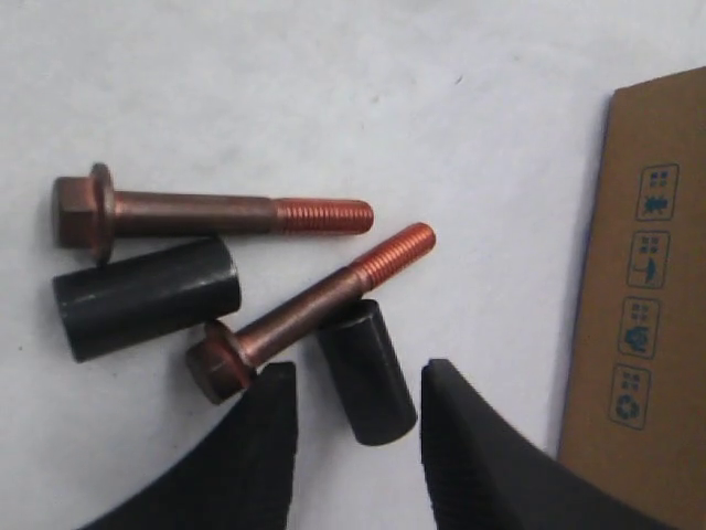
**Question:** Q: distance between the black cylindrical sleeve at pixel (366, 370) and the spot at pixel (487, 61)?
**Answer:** 99 mm

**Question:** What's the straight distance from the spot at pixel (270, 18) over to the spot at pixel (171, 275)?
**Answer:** 67 mm

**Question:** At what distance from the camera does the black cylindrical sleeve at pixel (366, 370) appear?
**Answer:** 131 mm

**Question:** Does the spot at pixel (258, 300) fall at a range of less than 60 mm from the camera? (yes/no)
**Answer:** No

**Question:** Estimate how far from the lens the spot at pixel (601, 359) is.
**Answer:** 168 mm

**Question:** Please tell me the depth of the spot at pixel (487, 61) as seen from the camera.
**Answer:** 165 mm

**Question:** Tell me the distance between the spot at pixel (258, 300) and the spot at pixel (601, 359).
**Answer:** 108 mm

